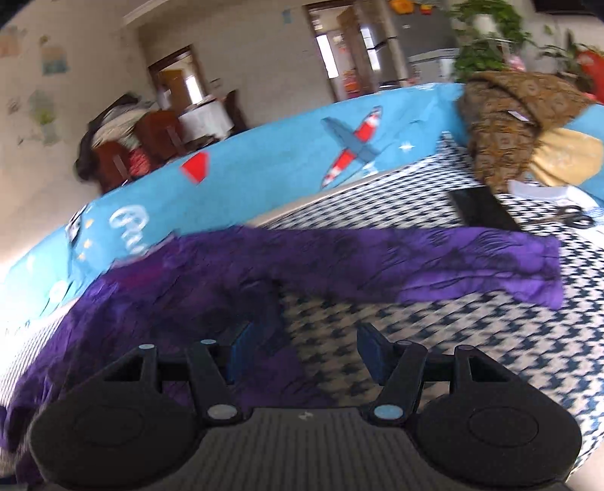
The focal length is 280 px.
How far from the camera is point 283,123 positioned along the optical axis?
518 mm

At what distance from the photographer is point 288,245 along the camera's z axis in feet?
1.272

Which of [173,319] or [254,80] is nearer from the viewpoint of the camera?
[173,319]

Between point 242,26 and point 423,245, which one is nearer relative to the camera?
point 423,245

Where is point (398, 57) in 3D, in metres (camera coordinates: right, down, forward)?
(0.716, -1.438, 1.706)

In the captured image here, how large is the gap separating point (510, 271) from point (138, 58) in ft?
12.396

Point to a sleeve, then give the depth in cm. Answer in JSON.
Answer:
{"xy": [454, 261], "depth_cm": 26.5}

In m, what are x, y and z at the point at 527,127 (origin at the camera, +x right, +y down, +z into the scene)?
(0.337, -0.186, 0.297)

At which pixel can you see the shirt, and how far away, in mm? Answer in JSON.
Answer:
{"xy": [157, 303], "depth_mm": 373}

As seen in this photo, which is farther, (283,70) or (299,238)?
(283,70)

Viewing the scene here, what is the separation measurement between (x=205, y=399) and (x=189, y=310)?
31.4 centimetres

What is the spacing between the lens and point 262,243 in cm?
40.3

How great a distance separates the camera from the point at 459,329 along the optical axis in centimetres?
21.3

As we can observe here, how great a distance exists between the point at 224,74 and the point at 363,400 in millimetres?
4356

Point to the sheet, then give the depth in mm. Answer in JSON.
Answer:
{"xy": [272, 158], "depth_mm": 521}

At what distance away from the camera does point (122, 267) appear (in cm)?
46.7

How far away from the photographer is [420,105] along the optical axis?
0.526 metres

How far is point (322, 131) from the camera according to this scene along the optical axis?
0.525 meters

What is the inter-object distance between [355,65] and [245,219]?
449.6 centimetres

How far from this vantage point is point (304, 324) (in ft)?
0.938
